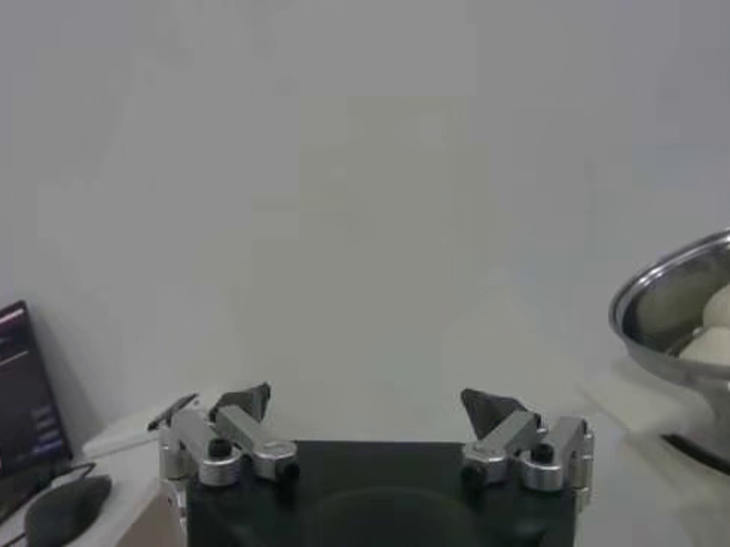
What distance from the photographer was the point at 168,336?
2.356ft

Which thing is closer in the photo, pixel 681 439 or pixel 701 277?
pixel 681 439

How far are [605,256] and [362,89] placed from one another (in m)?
0.375

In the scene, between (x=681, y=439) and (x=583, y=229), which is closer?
(x=681, y=439)

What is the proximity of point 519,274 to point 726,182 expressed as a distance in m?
0.256

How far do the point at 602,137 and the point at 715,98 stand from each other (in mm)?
123

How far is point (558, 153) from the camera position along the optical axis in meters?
0.611

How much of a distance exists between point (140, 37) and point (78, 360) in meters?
0.486

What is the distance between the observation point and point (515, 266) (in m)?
0.642

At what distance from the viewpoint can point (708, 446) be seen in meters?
0.299

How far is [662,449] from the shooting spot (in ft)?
1.128

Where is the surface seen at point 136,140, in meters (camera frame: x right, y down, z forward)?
(-0.324, -0.188, 0.679)

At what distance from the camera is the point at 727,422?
0.921 ft

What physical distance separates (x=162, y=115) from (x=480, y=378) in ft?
1.865

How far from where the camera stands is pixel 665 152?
593 mm

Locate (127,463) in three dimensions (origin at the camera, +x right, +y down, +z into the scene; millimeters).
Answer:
(-301, 239, 603)

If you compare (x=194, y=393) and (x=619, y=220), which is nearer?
(x=619, y=220)

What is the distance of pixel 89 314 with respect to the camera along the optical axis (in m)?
0.729

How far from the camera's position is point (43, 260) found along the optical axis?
72.4cm

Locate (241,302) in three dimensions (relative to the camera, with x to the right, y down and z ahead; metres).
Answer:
(-0.177, 0.041, 0.696)

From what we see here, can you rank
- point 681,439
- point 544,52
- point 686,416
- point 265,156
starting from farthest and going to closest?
point 265,156 → point 544,52 → point 681,439 → point 686,416

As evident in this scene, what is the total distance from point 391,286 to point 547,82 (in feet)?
1.042

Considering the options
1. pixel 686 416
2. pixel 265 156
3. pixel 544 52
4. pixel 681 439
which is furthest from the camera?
pixel 265 156
